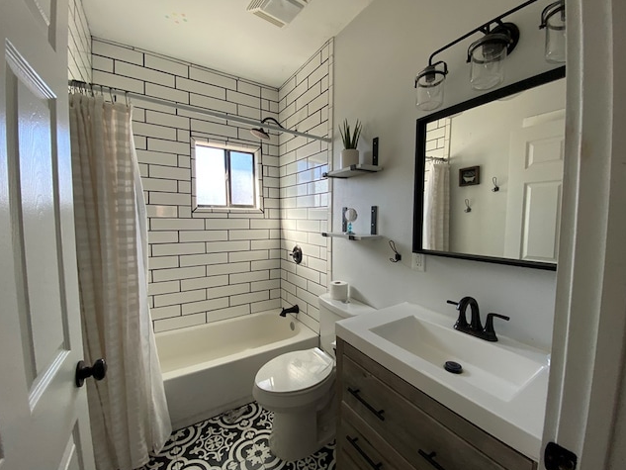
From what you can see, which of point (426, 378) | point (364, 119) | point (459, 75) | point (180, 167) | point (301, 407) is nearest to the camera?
point (426, 378)

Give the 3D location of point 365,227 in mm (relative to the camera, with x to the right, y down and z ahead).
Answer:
(339, -51, 1686)

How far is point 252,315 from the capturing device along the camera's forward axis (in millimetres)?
2608

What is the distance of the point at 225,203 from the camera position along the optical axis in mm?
2512

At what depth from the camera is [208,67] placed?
2276 mm

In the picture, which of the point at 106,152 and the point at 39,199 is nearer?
the point at 39,199

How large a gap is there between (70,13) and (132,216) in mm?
1096

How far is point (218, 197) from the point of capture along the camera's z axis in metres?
2.47

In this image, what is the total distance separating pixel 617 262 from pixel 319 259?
185 cm

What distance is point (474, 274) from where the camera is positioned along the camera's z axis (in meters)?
1.14

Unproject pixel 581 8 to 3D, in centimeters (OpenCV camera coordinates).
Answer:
(37, -31, 35)

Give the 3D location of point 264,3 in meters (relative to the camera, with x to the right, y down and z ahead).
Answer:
(-0.28, -1.34, 1.51)

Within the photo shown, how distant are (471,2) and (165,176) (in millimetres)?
2227

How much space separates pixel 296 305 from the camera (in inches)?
96.7

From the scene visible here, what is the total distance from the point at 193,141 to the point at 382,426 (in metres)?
2.39

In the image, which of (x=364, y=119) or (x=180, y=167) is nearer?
(x=364, y=119)

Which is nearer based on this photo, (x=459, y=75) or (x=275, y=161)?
(x=459, y=75)

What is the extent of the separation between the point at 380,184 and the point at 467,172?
50 cm

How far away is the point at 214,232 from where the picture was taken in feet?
7.87

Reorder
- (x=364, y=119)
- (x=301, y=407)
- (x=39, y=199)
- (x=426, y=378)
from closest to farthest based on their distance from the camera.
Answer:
1. (x=39, y=199)
2. (x=426, y=378)
3. (x=301, y=407)
4. (x=364, y=119)

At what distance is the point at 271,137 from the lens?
2653mm

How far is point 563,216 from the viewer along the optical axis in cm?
40

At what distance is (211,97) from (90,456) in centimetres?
245
